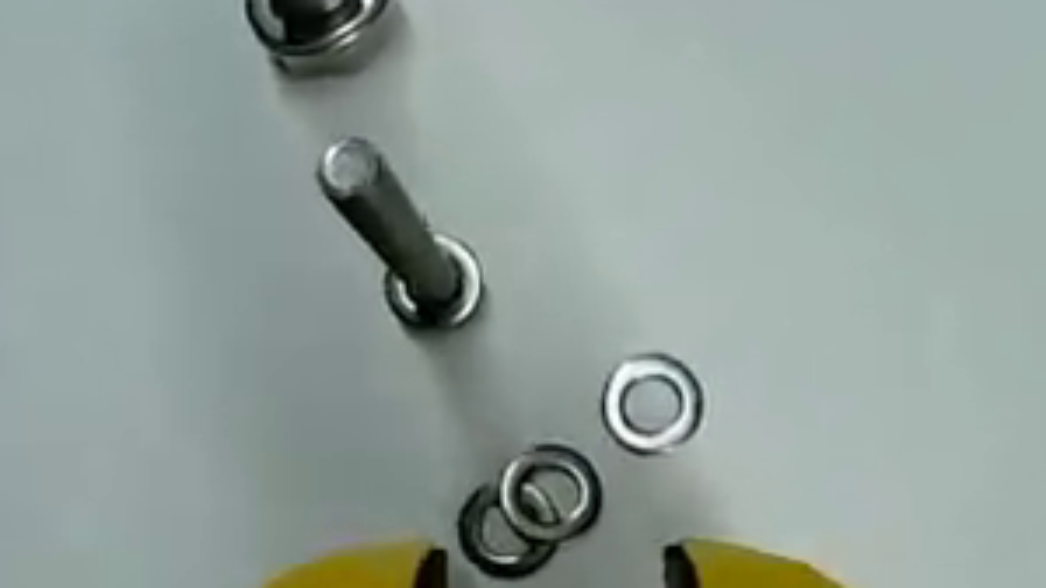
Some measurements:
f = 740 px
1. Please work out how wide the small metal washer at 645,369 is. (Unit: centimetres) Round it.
Around 2 cm, I'd say.
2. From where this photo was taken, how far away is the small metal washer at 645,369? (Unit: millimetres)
Estimated at 142 mm.
